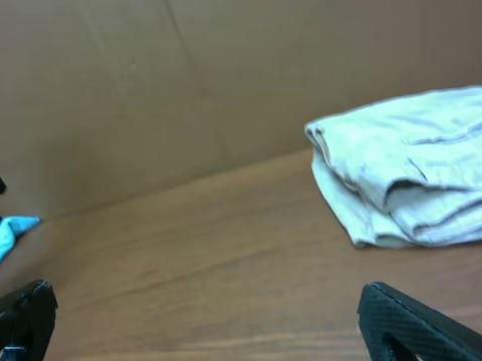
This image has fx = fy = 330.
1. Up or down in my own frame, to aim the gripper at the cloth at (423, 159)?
It's down in the gripper's frame.
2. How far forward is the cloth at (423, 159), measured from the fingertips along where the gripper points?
Estimated 26.0 cm.
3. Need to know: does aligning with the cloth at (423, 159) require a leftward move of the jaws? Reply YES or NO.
NO
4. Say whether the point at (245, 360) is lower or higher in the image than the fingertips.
The point at (245, 360) is lower in the image.
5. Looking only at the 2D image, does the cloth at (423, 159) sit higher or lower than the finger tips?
The cloth at (423, 159) is higher in the 2D image.
